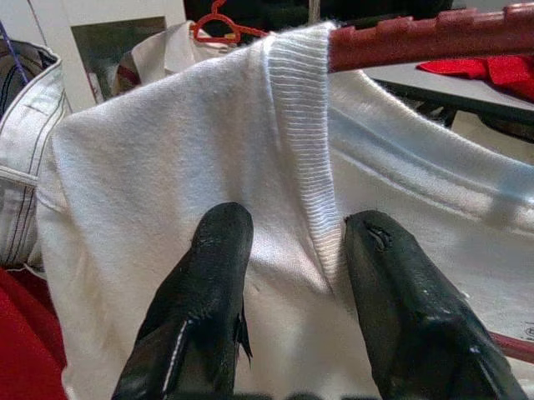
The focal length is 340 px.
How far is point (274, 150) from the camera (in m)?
0.089
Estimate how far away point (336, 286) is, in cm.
9.7
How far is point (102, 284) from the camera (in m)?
0.127
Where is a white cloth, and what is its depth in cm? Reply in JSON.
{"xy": [32, 108], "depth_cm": 31.8}
